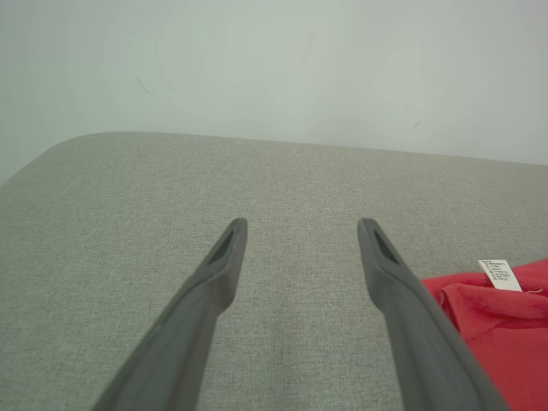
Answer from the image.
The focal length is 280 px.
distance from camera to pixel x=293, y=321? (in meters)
Maybe 0.202 meters.
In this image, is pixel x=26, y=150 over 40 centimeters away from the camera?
yes
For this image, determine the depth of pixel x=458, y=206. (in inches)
The depth is 12.4 inches.
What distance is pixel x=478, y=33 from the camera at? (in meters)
Maybe 0.467 meters.
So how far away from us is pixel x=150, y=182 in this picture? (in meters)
I'd say 0.319 meters.
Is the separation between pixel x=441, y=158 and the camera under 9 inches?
no
